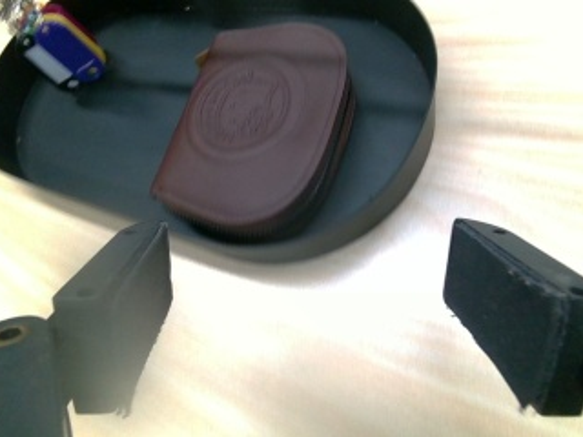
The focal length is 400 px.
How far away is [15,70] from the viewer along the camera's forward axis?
278 millimetres

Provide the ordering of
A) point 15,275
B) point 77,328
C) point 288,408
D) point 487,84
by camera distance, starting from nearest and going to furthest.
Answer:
1. point 77,328
2. point 288,408
3. point 487,84
4. point 15,275

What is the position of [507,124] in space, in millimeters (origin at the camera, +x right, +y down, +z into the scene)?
(94, -41, 176)

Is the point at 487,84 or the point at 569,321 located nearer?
the point at 569,321

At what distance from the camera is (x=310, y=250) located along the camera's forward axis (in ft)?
0.561

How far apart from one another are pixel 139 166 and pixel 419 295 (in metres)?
0.171

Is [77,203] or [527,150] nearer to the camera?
[527,150]

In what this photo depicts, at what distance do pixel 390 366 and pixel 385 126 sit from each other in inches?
4.24

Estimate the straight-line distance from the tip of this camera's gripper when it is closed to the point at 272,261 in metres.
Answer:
0.072

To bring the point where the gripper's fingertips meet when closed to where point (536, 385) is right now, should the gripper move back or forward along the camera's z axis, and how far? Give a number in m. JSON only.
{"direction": "back", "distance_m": 0.040}

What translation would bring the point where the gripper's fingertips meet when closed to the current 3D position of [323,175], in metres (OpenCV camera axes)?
(0.010, -0.025, 0.061)

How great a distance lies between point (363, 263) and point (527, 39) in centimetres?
12.9

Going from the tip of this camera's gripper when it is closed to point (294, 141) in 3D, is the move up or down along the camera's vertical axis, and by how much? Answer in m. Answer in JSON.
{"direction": "up", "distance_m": 0.040}

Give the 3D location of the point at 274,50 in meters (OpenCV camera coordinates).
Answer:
(-0.009, -0.083, 0.193)

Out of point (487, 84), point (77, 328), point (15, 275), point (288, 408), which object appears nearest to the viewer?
point (77, 328)

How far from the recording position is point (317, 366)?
16.5 cm

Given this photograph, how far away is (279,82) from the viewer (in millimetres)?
185

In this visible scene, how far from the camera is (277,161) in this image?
0.171m

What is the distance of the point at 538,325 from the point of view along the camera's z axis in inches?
2.82

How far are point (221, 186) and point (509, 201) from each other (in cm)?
12.1

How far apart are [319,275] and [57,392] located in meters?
0.135

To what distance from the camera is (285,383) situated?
166 millimetres

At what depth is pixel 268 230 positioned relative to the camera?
0.171 m

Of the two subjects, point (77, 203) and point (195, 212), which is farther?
point (77, 203)

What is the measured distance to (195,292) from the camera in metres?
0.193

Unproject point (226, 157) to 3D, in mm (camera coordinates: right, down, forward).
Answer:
(-30, -28, 180)
